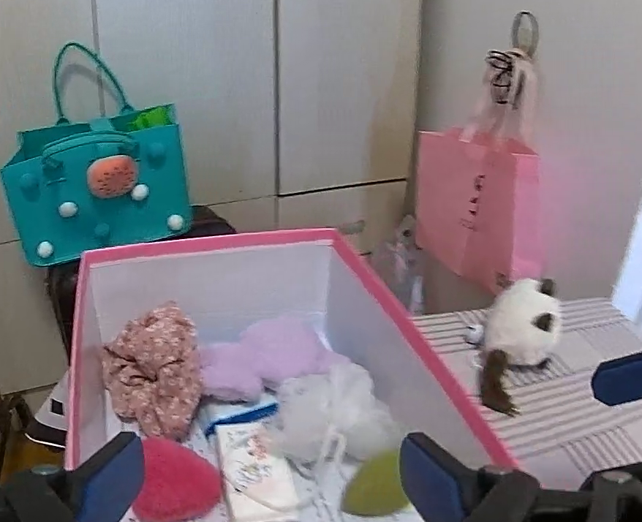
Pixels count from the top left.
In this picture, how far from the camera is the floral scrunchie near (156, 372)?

35.7 cm

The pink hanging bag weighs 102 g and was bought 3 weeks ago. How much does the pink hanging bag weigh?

The pink hanging bag weighs 102 g.

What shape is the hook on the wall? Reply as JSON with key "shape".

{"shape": "ring"}

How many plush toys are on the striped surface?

Just one

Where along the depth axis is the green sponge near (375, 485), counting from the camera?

31.9 cm

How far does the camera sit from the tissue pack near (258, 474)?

32.2 cm

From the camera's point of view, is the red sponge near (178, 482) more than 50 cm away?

No

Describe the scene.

A white box with a pink rim holds soft items, including a floral scrunchie and a white mesh puff. A teal bag stands behind it, and a pink bag hangs from the wall on the right. A small plush toy sits on a striped surface beside the box.

